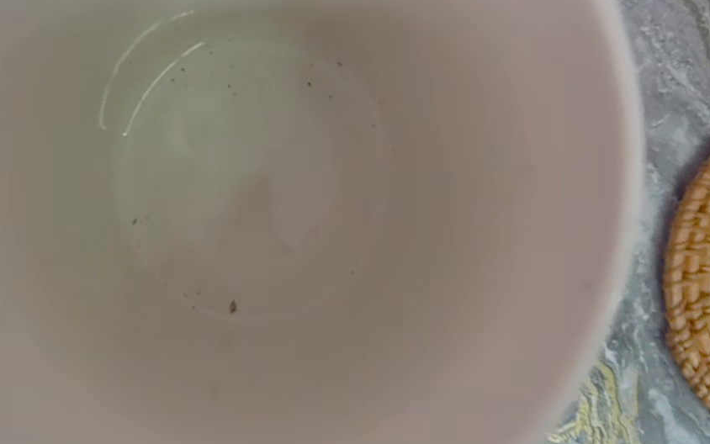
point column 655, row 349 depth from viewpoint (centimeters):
20.3
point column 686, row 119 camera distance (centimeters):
19.5
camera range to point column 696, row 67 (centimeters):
19.4
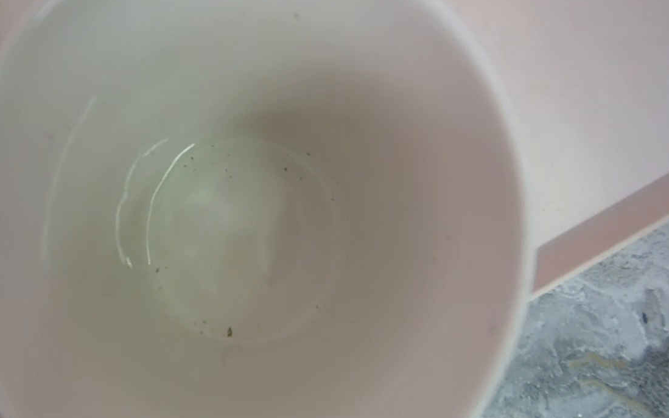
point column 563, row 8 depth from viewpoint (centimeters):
20.6
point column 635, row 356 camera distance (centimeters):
20.9
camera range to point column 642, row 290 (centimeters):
21.1
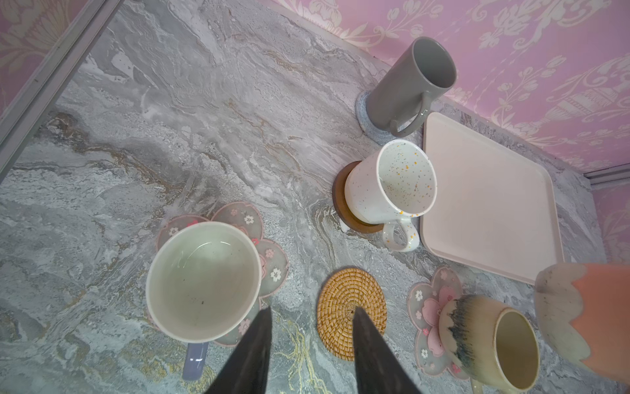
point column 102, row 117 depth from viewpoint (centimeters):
26.3
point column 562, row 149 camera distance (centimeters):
59.1
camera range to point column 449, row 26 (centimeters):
39.1
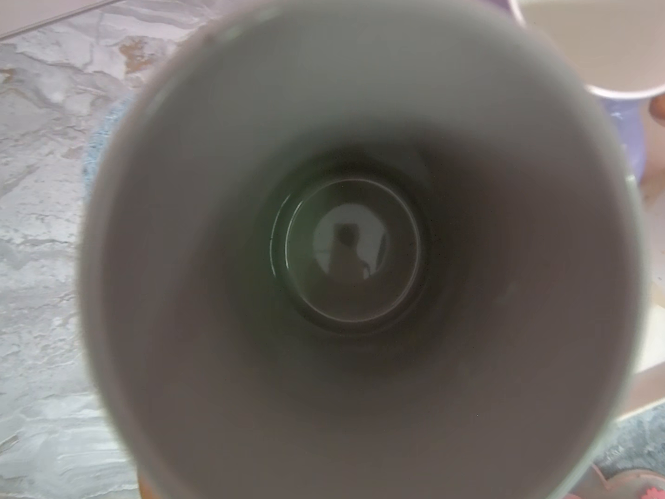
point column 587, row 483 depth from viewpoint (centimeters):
18.7
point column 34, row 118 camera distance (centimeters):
20.5
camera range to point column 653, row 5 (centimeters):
10.8
